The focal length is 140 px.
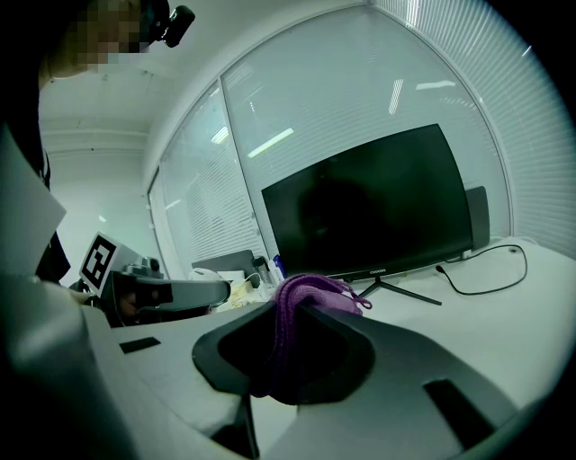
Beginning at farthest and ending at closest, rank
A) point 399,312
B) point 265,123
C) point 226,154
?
1. point 226,154
2. point 265,123
3. point 399,312

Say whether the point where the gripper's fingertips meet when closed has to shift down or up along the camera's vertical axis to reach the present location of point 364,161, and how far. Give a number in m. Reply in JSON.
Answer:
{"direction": "up", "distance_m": 0.248}

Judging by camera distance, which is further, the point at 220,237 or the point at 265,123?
the point at 220,237

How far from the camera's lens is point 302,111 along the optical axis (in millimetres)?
515

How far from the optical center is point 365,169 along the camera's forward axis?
32.6 cm

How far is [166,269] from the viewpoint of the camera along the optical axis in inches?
68.09

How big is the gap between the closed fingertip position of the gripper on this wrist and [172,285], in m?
0.113

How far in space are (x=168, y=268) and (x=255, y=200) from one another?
78.56 inches

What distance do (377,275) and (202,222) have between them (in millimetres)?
1129

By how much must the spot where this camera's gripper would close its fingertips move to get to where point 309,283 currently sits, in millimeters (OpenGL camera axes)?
(25, 9, -4)

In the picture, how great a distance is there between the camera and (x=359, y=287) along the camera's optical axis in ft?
1.511

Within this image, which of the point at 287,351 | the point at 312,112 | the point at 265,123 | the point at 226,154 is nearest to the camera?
the point at 287,351

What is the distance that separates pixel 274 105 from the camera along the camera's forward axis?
564 millimetres

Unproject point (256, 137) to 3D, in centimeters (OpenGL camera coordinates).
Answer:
(-17.3, 51.1, -64.0)

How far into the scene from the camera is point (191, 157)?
932mm

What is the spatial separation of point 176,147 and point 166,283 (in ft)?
5.495

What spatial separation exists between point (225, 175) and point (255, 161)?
0.776 feet

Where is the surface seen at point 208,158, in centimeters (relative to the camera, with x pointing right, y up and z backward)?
(-57.0, 52.3, -82.7)

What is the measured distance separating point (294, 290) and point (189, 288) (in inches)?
4.43

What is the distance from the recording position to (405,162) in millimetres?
273

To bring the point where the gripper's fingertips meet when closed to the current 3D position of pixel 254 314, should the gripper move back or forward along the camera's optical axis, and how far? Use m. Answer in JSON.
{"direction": "back", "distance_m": 0.028}

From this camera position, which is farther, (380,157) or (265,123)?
(265,123)

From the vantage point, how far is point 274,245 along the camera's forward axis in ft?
2.269

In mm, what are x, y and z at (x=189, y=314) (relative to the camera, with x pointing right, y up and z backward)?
(-110, -94, -118)

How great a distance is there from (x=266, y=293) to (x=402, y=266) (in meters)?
0.530

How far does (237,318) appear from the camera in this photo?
7.1 cm

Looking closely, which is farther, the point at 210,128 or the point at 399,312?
the point at 210,128
